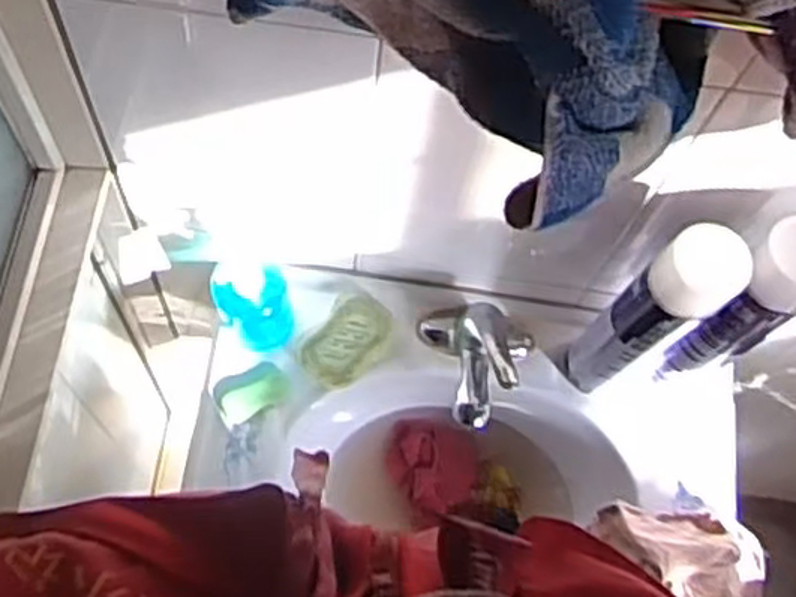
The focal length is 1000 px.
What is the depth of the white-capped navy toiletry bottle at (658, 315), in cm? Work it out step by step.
Opposite edges: (580, 391), (738, 234)
Physical size ≈ 20.5 cm
Apparent size = sqrt((738 - 580)^2 + (391 - 234)^2) = 223 px
Distance = focal length * physical size / apparent size = 1000 * 20.5 / 223 = 91.9 cm
